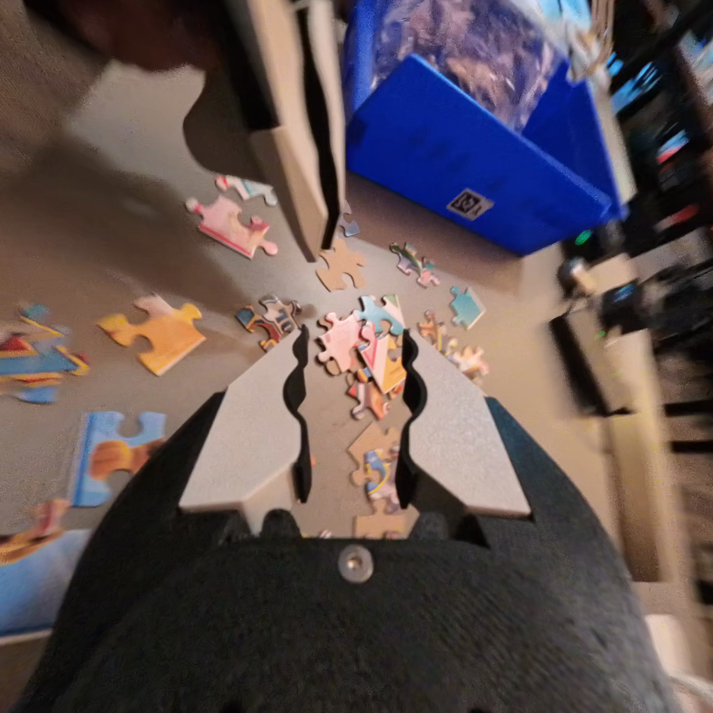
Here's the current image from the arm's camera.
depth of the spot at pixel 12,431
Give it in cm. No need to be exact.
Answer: 13 centimeters
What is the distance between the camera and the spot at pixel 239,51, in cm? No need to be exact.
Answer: 9 centimeters
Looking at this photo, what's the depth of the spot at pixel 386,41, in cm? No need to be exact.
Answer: 28 centimeters
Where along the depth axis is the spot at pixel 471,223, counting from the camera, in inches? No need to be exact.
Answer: 13 inches
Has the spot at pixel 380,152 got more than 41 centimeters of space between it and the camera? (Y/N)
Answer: N
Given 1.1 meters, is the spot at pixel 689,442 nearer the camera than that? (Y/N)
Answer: N
